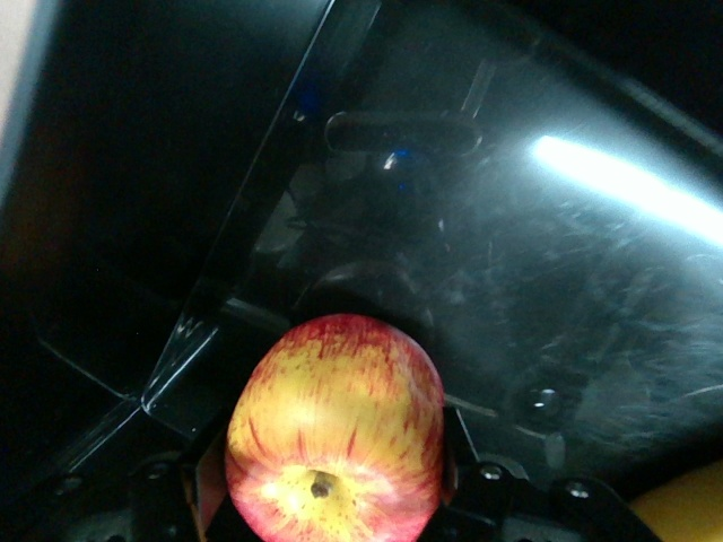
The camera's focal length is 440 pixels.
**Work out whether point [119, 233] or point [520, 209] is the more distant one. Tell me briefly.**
Given point [119, 233] and point [520, 209], the farther one from the lens is point [520, 209].

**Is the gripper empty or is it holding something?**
The gripper appears to be holding something, with a jaw on either side of it.

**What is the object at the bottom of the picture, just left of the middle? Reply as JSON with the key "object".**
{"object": "apple"}

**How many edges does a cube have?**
A cube has 12 edges.

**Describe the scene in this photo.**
A red and yellow fruit sits between dark gripper jaws at the bottom of the view. Behind it is a dark, shiny plastic surface like a bin or tray, with a bright streak of reflected light on the right. Part of something smooth and yellow shows in the bottom right corner.

